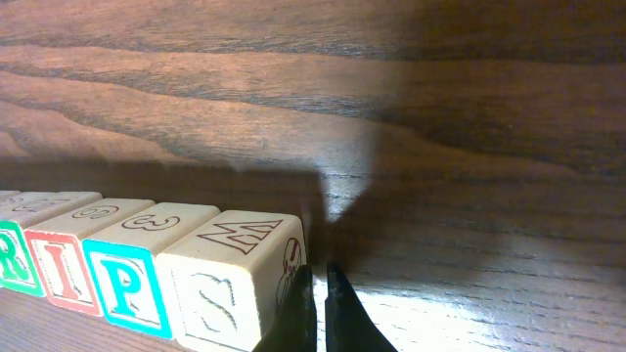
> What is the distance between the camera and point x=58, y=175? I need it in centimeters. Leave out the unit.
14.0
> What is the distance between the camera and point x=447, y=94? I need it in centimeters. Leave out the unit.
7.3
> What is the distance between the camera and point x=502, y=64? I need it in centimeters. Leave out the unit.
6.8
> What is the distance between the camera and point x=426, y=43? I need it in centimeters. Leave out the unit.
7.2
> What is the distance between the camera and point x=483, y=195? I need it in centimeters. Leave out the unit.
7.6
> What is the distance between the camera and point x=454, y=75? I need it in centimeters. Leave out the unit.
7.2
> How far is point x=454, y=75 away from point x=502, y=64? I need it in centimeters. Leave out the unit.
1.0
> How much is the distance from point x=426, y=43 to point x=447, y=94? I need it in centimeters. Leave out the unit.
1.3
